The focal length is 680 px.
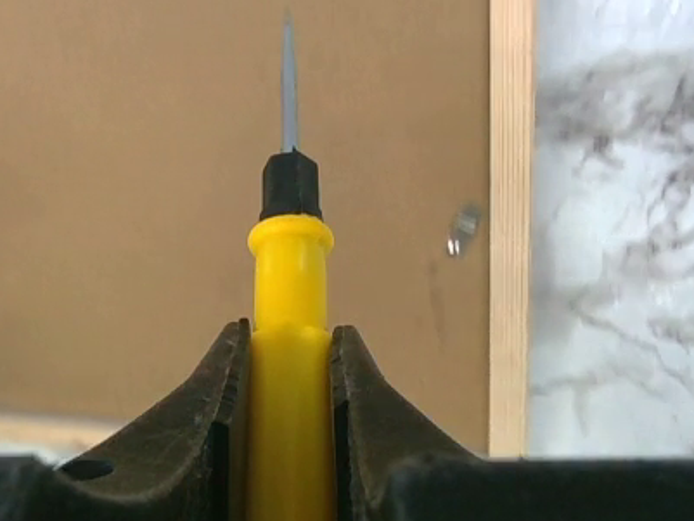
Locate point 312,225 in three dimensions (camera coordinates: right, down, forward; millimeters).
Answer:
(-8, -7, 146)

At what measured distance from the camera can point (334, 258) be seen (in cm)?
28.1

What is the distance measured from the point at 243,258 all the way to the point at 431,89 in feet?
0.35

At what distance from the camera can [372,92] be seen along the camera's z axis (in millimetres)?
254

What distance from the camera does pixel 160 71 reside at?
0.884 feet

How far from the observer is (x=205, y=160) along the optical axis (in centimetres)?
27.9

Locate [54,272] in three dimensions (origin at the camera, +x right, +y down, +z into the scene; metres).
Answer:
(-0.138, 0.006, 0.315)

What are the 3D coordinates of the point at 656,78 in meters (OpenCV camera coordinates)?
(0.116, -0.068, 0.254)

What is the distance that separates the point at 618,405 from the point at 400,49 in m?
0.17

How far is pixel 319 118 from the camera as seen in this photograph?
26.2 cm

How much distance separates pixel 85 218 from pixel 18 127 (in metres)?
0.05

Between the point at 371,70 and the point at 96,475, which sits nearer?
the point at 96,475

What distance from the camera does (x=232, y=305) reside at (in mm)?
299

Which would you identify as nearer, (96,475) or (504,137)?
(96,475)

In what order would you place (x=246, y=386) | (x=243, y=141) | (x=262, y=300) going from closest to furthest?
(x=246, y=386)
(x=262, y=300)
(x=243, y=141)

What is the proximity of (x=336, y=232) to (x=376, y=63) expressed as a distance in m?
0.07

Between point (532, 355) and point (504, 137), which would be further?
point (532, 355)

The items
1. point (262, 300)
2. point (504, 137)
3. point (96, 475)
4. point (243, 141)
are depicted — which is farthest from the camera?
point (243, 141)

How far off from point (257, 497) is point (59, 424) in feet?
0.89

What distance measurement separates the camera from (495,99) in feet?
0.80

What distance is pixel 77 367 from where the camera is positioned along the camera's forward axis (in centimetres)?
33.0

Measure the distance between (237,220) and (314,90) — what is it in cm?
6.4

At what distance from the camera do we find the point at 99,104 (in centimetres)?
28.0
